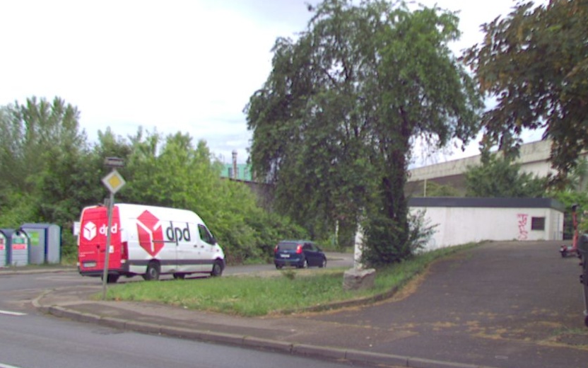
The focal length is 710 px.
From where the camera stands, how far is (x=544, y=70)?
8099 mm

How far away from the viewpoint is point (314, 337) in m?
10.7

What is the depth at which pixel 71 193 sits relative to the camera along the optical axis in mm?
38138

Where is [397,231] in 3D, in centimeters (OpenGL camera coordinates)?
(280, -123, -1873)

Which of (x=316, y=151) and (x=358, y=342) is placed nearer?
(x=358, y=342)

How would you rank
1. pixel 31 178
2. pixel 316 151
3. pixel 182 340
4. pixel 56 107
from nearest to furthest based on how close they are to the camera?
pixel 182 340 → pixel 316 151 → pixel 31 178 → pixel 56 107

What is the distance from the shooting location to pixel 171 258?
25039 millimetres

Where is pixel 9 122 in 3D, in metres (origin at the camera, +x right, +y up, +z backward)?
(-17.67, 3.69, -45.31)

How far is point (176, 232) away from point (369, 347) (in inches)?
669

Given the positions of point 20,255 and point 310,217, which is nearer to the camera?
point 310,217

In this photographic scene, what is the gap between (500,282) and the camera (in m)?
14.3

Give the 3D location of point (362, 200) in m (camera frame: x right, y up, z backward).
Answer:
(1.54, -0.37, -15.75)

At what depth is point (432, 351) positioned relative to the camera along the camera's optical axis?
9.30m

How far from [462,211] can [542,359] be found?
81.8ft

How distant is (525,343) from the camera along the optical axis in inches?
375

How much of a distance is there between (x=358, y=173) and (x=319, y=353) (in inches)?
272

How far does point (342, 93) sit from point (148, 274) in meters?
10.4

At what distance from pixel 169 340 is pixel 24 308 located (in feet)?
22.6

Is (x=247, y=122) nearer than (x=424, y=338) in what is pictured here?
No

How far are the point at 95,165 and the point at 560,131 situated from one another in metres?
32.0

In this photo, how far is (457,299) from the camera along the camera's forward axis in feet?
43.2

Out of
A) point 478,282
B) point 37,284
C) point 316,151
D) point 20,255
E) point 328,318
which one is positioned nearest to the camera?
point 328,318

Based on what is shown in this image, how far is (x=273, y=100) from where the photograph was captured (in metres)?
18.8
